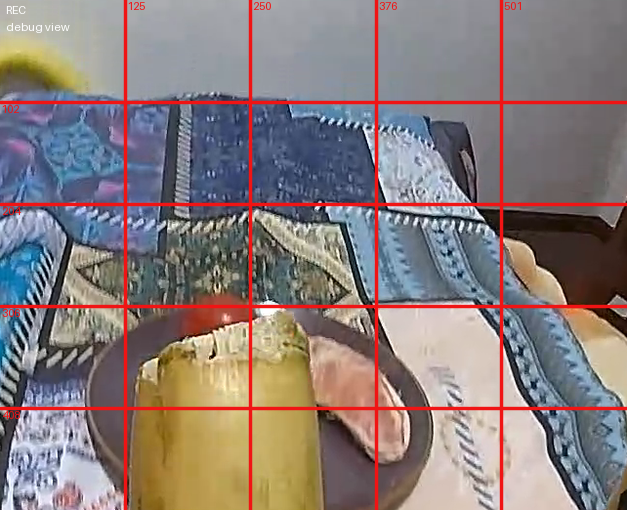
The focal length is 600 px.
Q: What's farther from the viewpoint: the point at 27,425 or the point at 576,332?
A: the point at 576,332
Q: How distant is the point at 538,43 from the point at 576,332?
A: 149.3 cm
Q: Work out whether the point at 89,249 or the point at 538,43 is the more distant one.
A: the point at 538,43
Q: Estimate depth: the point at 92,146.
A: 55.7 cm
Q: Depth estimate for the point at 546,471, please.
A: 34.4 cm
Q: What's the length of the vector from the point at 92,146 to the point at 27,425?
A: 34.5 cm
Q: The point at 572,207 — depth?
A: 217.5 cm
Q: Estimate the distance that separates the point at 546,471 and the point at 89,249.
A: 36.8 cm
